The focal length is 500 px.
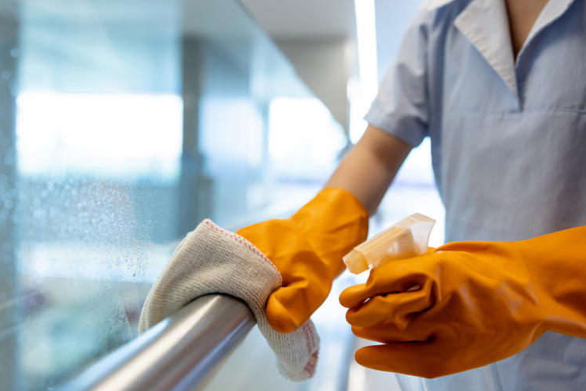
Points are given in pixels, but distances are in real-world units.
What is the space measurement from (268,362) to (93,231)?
3.24 ft

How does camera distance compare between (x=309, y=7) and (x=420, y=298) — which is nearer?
(x=420, y=298)

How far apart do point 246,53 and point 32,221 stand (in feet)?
2.94

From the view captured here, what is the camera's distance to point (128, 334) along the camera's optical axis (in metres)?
0.53

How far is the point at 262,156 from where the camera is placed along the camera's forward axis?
1764 millimetres

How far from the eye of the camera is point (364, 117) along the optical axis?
3.12 ft

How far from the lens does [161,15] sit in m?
0.69

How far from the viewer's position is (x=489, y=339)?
0.50 metres

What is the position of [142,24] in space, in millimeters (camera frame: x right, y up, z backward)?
(-194, 220, -635)

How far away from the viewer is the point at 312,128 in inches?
97.2

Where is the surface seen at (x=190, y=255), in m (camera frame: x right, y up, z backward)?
(-0.09, -0.05, -0.44)

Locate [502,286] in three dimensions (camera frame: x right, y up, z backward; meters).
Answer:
(0.21, -0.09, -0.50)

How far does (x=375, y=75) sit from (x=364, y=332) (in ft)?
16.9

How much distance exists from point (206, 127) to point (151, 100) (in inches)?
14.9

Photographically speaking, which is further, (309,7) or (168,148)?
(309,7)

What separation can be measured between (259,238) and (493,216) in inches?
21.2

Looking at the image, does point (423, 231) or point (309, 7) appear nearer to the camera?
point (423, 231)

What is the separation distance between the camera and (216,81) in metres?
1.06

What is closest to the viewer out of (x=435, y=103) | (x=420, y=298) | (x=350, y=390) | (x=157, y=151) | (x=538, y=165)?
(x=420, y=298)

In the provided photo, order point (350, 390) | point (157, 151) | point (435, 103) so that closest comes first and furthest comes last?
1. point (157, 151)
2. point (435, 103)
3. point (350, 390)

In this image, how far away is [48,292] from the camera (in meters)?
0.46

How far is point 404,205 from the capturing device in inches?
276

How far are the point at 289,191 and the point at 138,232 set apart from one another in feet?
6.03
